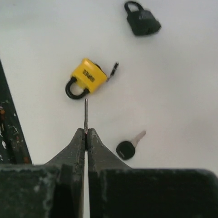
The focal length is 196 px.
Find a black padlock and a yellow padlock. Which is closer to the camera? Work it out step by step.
Black padlock: pixel (142, 20), depth ≈ 37.1 cm
Yellow padlock: pixel (87, 78), depth ≈ 29.2 cm
Comparison: 29.2 < 37.1
Answer: yellow padlock
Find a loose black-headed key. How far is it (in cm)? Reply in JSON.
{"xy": [127, 148], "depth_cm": 28.2}
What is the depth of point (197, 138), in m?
0.326
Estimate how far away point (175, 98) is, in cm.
34.8
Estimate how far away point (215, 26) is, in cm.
46.0
